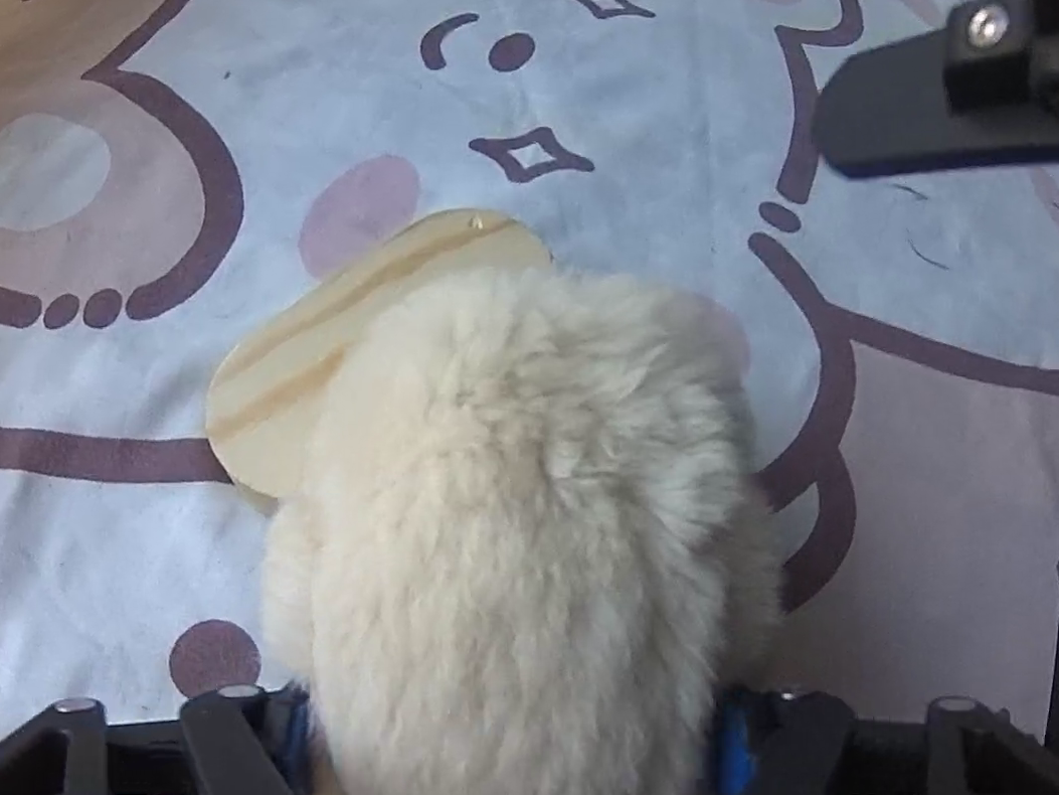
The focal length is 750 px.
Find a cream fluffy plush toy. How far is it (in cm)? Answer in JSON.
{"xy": [521, 568], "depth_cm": 11.0}
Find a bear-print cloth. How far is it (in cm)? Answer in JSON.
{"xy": [270, 50], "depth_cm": 22.5}
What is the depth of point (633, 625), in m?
0.111
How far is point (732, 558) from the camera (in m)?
0.125
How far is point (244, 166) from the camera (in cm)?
20.6
